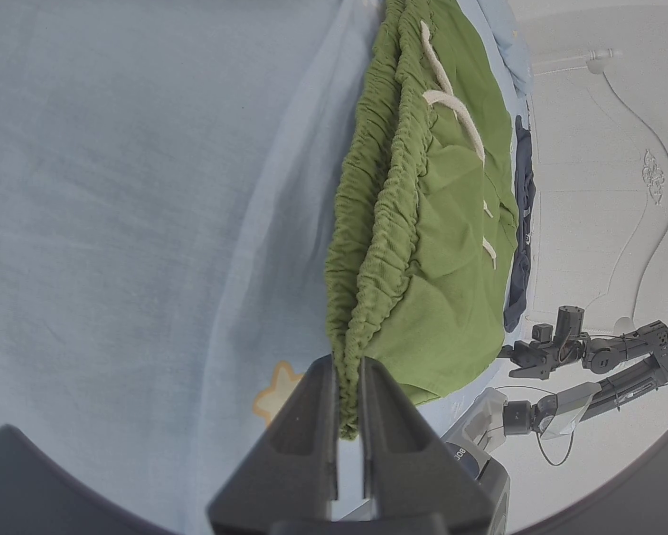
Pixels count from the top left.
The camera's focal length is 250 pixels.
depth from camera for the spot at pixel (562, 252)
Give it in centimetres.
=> It's 73.9 centimetres away.
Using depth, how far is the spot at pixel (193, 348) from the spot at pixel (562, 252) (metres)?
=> They're about 1.149 metres apart.
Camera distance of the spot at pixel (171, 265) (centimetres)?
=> I'd say 7.0 centimetres.
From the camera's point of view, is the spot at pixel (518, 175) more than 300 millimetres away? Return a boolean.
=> True
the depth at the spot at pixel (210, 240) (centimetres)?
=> 7.7 centimetres or so.
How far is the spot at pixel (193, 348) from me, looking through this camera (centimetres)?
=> The spot at pixel (193, 348) sits about 7.8 centimetres away.
